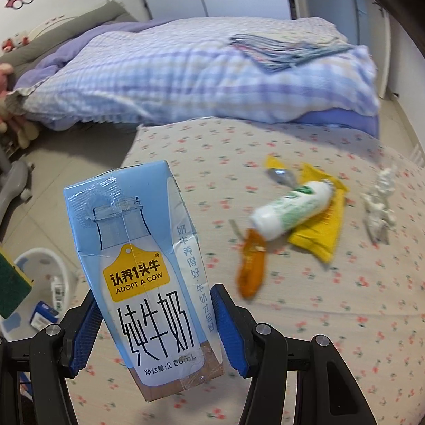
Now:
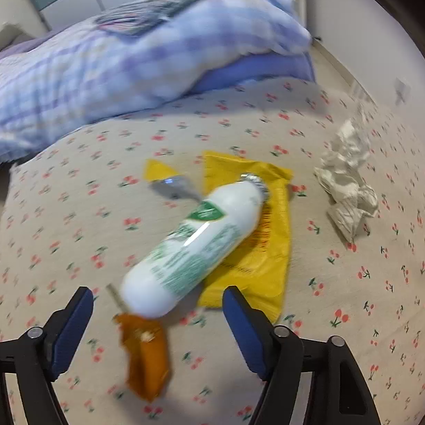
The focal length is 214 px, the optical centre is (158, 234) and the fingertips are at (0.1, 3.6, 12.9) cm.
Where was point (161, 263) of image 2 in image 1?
[280, 207]
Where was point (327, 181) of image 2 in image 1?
[366, 201]
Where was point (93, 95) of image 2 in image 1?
[228, 98]
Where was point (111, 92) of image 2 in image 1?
[244, 102]
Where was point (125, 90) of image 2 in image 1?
[255, 105]
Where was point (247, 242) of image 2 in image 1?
[318, 217]
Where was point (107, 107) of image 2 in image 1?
[236, 111]
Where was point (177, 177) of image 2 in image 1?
[285, 171]
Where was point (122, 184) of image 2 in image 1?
[246, 165]
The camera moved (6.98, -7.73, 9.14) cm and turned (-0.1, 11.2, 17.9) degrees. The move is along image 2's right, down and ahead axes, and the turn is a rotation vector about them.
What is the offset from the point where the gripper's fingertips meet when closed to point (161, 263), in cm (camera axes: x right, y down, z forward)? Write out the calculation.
In image 1: (280, 207)
Lens distortion: too large to triangulate
Estimated depth: about 12.3 cm
Right of the camera = (x - centre x) * depth / focal length = (161 - 158) * 12.3 / 214 = 0.2 cm
Down from the camera = (y - centre y) * depth / focal length = (263 - 234) * 12.3 / 214 = 1.7 cm
Offset = (right, down, depth) - fingertips = (0.2, 1.7, 12.3) - (0.1, 3.6, 12.9) = (0.1, -1.9, -0.6) cm
If I closed now, would that point be between the fingertips? no
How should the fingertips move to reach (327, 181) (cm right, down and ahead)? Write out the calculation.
In image 1: (366, 201)
Lens distortion: too large to triangulate
Estimated depth: about 13.7 cm
Right of the camera: about 14.5 cm
Down from the camera: about -4.6 cm
Offset = (right, down, depth) - fingertips = (14.5, -4.6, 13.7) - (0.1, 3.6, 12.9) = (14.4, -8.2, 0.8) cm
If I closed now, would that point be between the fingertips? no
